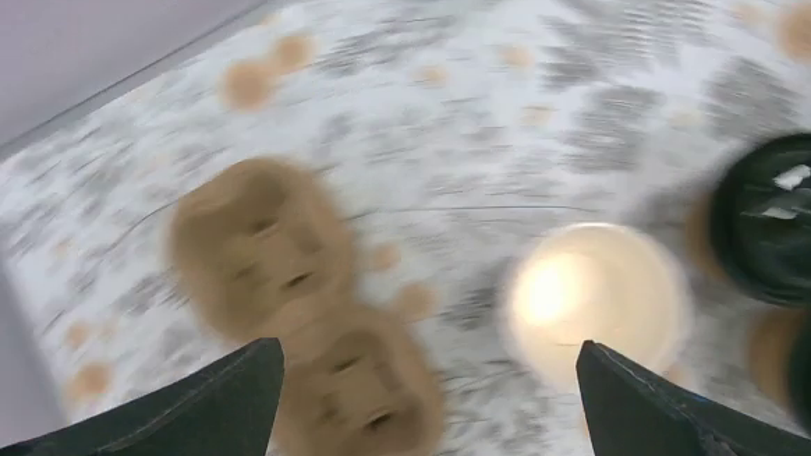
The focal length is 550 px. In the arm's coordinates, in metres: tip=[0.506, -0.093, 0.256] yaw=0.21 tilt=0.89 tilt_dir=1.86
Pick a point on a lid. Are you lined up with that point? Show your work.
Lid: pixel (800, 212)
Going straight down, the gripper lands at: (468, 314)
Gap right in the picture ≈ 0.165 m
Gap up in the picture ≈ 0.056 m
Picture right, in the arm's axes = (cos(yaw), sin(yaw)) = (cos(0.21), sin(0.21)) = (0.978, 0.208)
Picture up, in the arm's axes = (-sin(yaw), cos(yaw)) = (-0.208, 0.978)
Move = gap right × picture right + gap up × picture up = 0.165 × (0.978, 0.208) + 0.056 × (-0.208, 0.978) = (0.150, 0.089) m
Goal = tip + move = (0.506, -0.093) + (0.150, 0.089) = (0.656, -0.004) m
Length of the move = √(0.150² + 0.089²) = 0.174 m
Lined up (within 0.02 m)? 0.174 ≥ 0.02, so no
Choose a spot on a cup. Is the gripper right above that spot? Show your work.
Cup: pixel (599, 282)
Going straight down, the gripper lands at: (468, 314)
Gap right in the picture ≈ 0.071 m
Gap up in the picture ≈ 0.022 m
Picture right, in the arm's axes = (cos(yaw), sin(yaw)) = (cos(0.21), sin(0.21)) = (0.978, 0.208)
Picture up, in the arm's axes = (-sin(yaw), cos(yaw)) = (-0.208, 0.978)
Move = gap right × picture right + gap up × picture up = 0.071 × (0.978, 0.208) + 0.022 × (-0.208, 0.978) = (0.065, 0.036) m
Goal = tip + move = (0.506, -0.093) + (0.065, 0.036) = (0.571, -0.057) m
Length of the move = √(0.065² + 0.036²) = 0.074 m
Lined up (within 0.02 m)? 0.074 ≥ 0.02, so no
